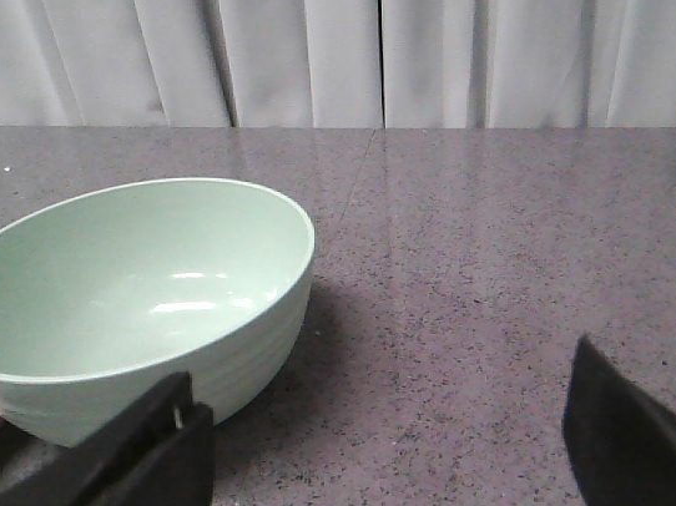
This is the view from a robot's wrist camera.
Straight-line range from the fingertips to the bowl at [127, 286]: 0.354 metres.
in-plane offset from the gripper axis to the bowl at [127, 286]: 0.173 metres to the left and 0.106 metres down.
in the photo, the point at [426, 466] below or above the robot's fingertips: Below.
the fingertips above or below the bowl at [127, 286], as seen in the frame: Below.
